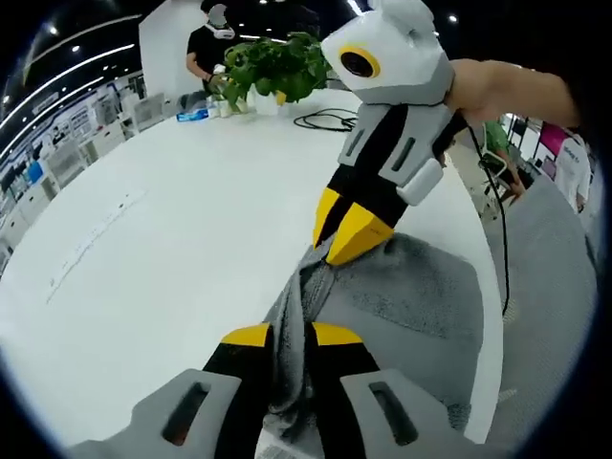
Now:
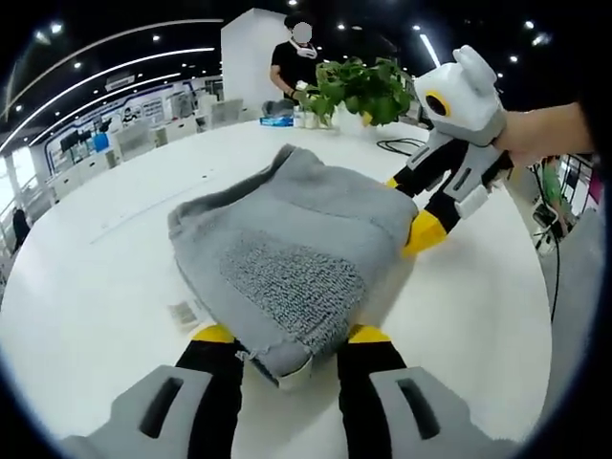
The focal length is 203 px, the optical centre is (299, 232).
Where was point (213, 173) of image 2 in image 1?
[129, 199]
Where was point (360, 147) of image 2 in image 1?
[277, 130]
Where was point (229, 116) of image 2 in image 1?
[153, 111]
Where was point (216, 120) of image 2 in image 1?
[141, 118]
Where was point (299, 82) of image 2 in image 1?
[217, 66]
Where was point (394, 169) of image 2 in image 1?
[308, 152]
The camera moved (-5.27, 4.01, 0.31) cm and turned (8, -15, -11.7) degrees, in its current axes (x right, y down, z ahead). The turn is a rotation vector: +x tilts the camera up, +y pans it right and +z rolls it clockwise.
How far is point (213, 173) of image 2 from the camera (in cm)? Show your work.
Match in image 1: (129, 199)
Lens distortion: too large to triangulate
Depth by eye ≈ 34.1 cm
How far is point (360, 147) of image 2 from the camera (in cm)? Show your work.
Match in image 1: (277, 130)
Lens distortion: too large to triangulate
Depth by eye ≈ 48.9 cm
